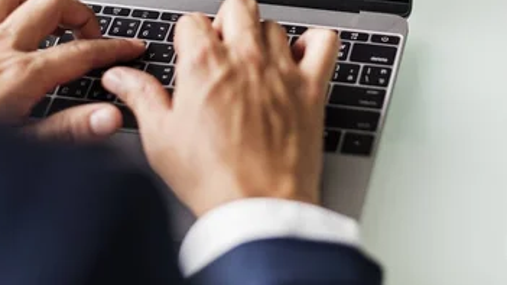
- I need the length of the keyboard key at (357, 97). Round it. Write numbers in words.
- three centimetres
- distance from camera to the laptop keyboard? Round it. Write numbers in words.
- one hundred twenty-two centimetres
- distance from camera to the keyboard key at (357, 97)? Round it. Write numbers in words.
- one hundred twenty centimetres
